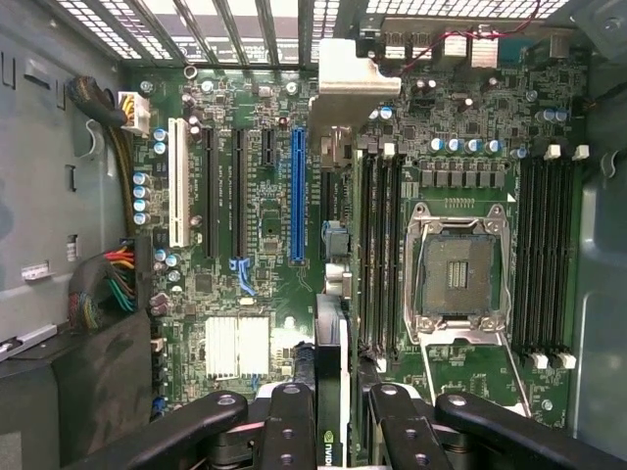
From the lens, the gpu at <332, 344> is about 12.8 cm away.
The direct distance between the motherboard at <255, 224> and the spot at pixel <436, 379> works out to 17.6 cm.
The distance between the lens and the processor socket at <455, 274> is 27.9 cm.
